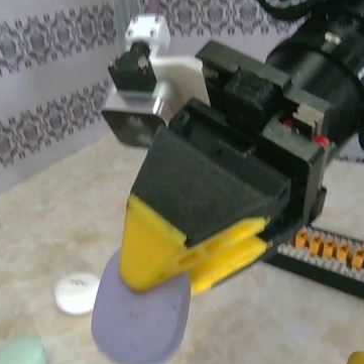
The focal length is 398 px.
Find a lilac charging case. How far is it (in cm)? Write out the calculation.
Position in the image: (141, 324)
Opposite edges: (95, 301), (185, 329)
Apparent size = sqrt((185 - 95)^2 + (329 - 301)^2) = 94 px
Real size ≈ 4.2 cm
Distance = focal length * real size / apparent size = 398 * 4.2 / 94 = 17.8 cm
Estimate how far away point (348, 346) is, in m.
0.318
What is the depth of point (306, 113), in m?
0.146
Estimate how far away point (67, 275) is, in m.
0.437
